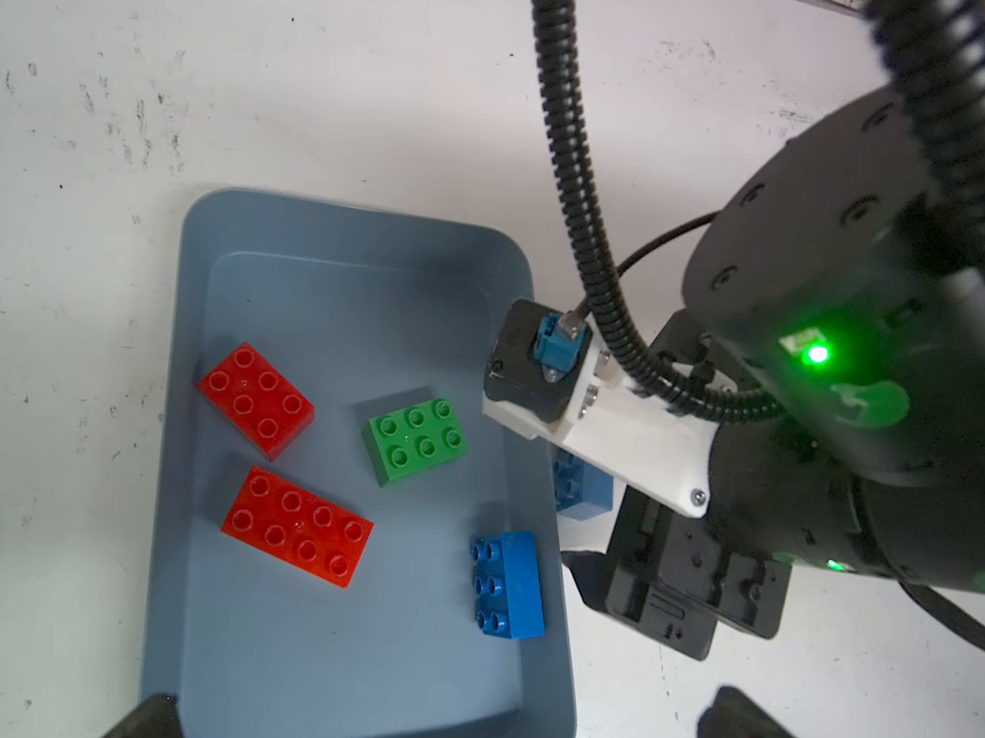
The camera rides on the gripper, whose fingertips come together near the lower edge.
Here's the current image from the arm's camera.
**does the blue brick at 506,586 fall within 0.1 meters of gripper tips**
no

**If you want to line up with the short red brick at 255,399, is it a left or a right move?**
Left, no doubt.

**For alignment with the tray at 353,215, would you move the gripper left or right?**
The tray at 353,215? left.

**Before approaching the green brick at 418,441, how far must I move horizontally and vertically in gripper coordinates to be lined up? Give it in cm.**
The gripper should go 1.5 centimeters left and 4.7 centimeters down.

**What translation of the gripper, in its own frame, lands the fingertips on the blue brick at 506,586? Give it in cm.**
In the end effector's own frame, reaching the blue brick at 506,586 takes a move of 3.0 centimeters right, 10.1 centimeters down and 13.7 centimeters forward.

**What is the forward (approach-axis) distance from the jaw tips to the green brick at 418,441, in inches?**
7.1 inches.

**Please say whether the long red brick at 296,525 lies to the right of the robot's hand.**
no

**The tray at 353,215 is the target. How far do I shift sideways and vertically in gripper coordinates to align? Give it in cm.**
To center the tray at 353,215 on the tool axis, the gripper moves 5.1 centimeters left and 4.9 centimeters up.

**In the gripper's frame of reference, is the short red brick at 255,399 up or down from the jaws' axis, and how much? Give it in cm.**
Move the gripper 2.3 centimeters down.

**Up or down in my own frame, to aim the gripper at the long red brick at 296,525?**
It's down.

